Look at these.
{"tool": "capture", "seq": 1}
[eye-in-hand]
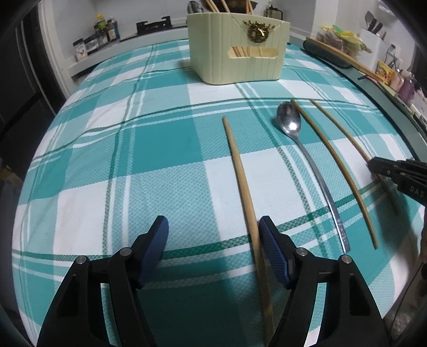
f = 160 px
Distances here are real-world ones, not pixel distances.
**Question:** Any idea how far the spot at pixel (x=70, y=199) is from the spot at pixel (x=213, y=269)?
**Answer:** approx 16.6 cm

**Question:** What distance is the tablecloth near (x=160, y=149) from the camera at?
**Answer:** Maybe 16.6 cm.

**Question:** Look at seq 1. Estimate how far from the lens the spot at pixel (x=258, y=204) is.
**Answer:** About 13.1 cm.

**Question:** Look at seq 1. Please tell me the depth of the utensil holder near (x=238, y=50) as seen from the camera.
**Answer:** Somewhere near 19.6 cm.

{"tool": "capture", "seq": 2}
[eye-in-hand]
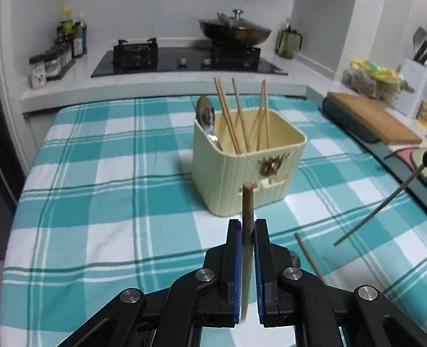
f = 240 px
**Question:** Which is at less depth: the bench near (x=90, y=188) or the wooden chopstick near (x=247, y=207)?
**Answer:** The wooden chopstick is closer to the camera.

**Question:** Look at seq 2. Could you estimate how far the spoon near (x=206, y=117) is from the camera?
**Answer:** 37.9 cm, roughly.

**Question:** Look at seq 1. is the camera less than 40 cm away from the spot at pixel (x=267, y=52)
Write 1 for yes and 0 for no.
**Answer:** 1

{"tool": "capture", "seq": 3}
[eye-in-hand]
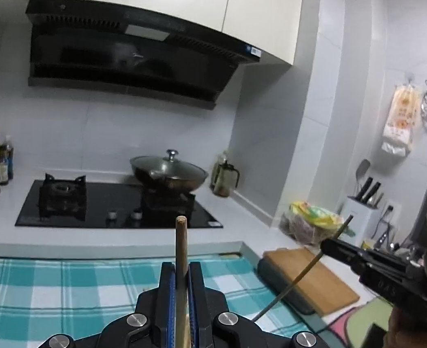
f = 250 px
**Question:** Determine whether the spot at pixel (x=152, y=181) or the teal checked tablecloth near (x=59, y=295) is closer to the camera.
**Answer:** The teal checked tablecloth near (x=59, y=295) is nearer.

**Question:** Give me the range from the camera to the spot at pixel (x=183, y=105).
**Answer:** It's about 127.3 cm away.

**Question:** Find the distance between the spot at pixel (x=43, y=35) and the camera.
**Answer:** Around 68.1 cm.

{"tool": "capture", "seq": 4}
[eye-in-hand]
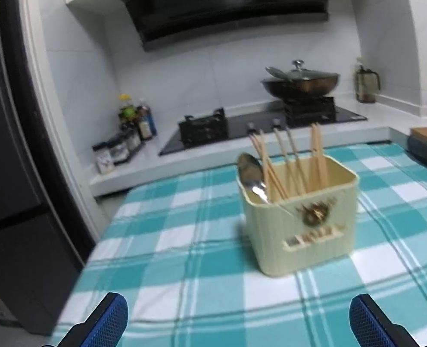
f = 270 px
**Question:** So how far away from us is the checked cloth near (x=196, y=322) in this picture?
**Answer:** Looks like 32.0 cm.

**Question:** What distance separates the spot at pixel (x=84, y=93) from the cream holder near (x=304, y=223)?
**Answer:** Around 96.2 cm, point to point.

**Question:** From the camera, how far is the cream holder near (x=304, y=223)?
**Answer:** It's roughly 33.3 cm from the lens.

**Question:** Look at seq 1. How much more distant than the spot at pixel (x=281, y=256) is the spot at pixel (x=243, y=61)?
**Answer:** The spot at pixel (x=243, y=61) is 14.4 cm farther back.

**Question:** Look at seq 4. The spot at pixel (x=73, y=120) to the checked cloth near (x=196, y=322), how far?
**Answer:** Best guess: 81.5 cm.

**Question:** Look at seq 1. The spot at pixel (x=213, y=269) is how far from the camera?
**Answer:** That's 10.4 cm.

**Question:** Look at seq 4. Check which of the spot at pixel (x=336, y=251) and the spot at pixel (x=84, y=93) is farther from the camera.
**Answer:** That would be the spot at pixel (x=84, y=93).

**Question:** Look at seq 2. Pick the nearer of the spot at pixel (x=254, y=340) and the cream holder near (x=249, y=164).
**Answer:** The spot at pixel (x=254, y=340), by the look of it.

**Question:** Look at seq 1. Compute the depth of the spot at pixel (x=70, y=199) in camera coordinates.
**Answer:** The spot at pixel (x=70, y=199) sits about 13.2 cm away.

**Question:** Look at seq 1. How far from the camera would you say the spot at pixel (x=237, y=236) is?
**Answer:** Estimated at 11.7 cm.

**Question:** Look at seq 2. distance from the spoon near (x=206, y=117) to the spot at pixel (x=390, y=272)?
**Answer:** Best guess: 41.8 cm.

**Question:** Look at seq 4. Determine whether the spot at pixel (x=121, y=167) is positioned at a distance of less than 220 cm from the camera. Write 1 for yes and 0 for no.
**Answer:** 1

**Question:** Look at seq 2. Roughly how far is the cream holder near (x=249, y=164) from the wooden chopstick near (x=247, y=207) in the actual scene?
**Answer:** Approximately 21.6 cm.

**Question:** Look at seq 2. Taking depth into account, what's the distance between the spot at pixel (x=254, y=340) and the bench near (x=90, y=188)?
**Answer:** It comes to 37.2 cm.

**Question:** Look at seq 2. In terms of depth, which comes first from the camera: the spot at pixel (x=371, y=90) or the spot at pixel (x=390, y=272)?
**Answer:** The spot at pixel (x=390, y=272), it seems.

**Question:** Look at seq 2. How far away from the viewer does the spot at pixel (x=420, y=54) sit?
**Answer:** Close to 64.9 cm.

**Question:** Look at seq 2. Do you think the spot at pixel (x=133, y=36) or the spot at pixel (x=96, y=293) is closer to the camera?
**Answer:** It's the spot at pixel (x=96, y=293).

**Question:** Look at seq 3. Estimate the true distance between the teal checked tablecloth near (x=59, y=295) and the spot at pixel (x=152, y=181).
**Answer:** They're about 54.0 cm apart.

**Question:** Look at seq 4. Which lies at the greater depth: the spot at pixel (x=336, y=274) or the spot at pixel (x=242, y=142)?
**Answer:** It would be the spot at pixel (x=242, y=142).

